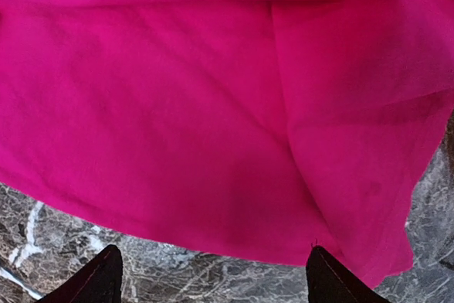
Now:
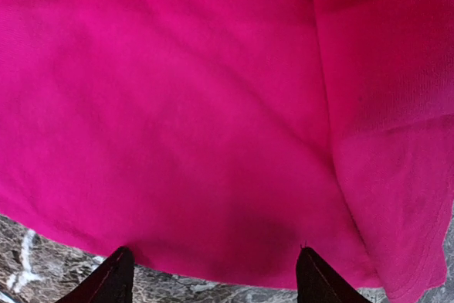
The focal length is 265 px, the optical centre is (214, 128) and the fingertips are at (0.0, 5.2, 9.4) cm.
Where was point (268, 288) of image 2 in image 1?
[242, 261]
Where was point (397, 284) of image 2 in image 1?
[360, 261]
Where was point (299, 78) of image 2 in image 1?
[261, 80]
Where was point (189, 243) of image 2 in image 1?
[174, 214]
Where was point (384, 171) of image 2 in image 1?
[336, 156]
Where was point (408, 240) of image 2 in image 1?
[367, 221]
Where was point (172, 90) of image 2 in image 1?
[163, 87]
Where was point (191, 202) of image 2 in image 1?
[176, 177]
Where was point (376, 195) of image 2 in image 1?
[331, 177]
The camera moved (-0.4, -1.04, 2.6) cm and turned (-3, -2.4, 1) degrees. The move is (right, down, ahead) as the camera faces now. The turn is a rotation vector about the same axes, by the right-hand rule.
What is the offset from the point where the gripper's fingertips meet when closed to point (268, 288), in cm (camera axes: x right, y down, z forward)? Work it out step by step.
Same point in image 1: (242, 261)
Lens distortion: too large to triangulate
Depth ~ 10.6 cm
Right of the camera ~ 2.5 cm
Down from the camera ~ 7.5 cm
Offset = (right, down, depth) - fingertips = (2.5, 7.5, 10.6) - (0.0, 5.2, 9.4) = (2.5, 2.3, 1.2) cm
Between the fingers? no
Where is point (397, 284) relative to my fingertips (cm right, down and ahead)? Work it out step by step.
Same point in image 1: (360, 261)
Lens distortion: too large to triangulate
Depth ~ 9.8 cm
Right of the camera ~ 9.5 cm
Down from the camera ~ 8.1 cm
Offset = (right, down, depth) - fingertips = (9.5, 8.1, 9.8) - (0.0, 5.2, 9.4) = (9.5, 2.9, 0.4) cm
Between the fingers? no
